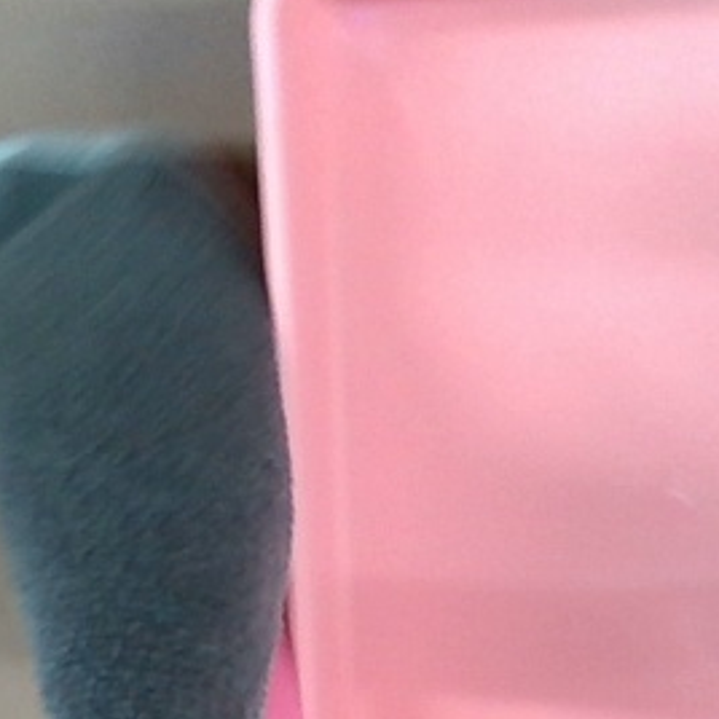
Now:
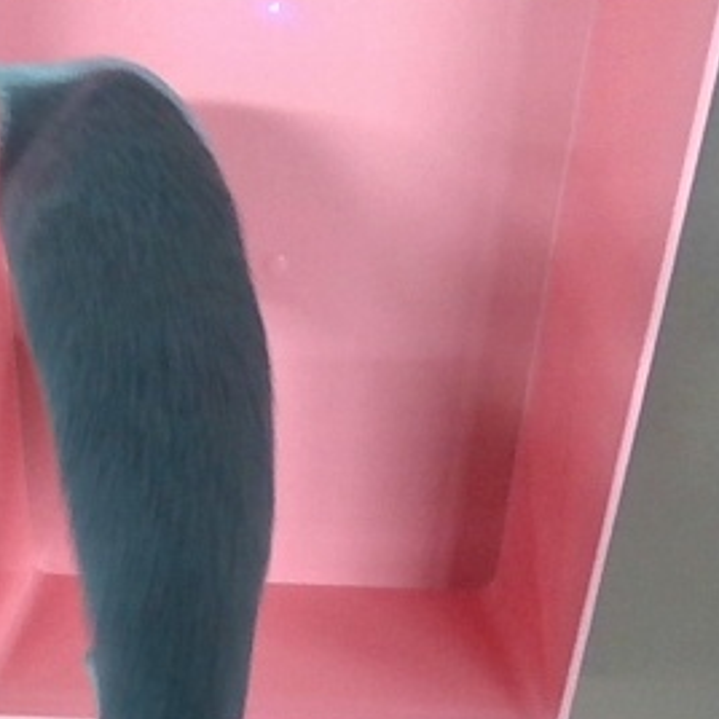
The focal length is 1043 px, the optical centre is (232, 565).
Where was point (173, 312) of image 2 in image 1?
moved
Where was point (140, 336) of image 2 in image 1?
moved
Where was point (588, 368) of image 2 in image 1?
out of view
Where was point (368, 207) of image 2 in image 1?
out of view
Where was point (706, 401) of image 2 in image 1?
out of view
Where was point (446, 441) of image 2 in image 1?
out of view
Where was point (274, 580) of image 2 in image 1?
out of view
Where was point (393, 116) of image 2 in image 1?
out of view
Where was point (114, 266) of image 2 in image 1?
moved
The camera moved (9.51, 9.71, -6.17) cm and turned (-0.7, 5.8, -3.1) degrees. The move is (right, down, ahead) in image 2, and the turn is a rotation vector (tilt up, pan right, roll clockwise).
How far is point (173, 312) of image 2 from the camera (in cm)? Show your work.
Same point in image 1: it moved, so can't triangulate
Depth ≈ 14.5 cm
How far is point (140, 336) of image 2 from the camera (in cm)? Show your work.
Same point in image 1: it moved, so can't triangulate
Depth ≈ 14.4 cm
